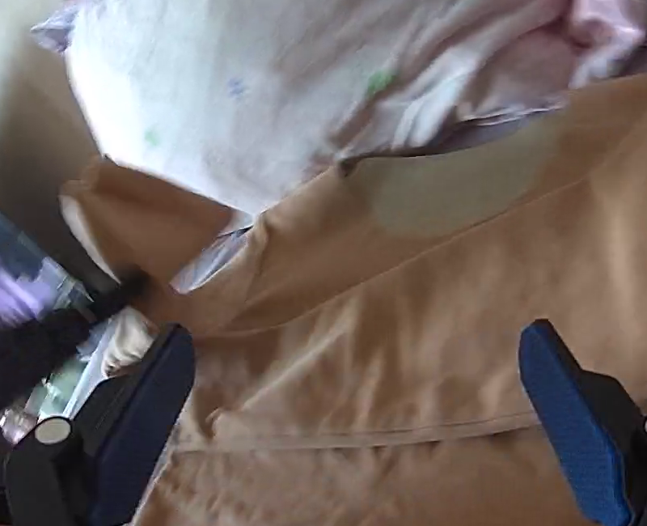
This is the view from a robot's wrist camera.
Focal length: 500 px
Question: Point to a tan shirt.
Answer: (442,403)

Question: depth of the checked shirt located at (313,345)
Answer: can't see any checked shirt

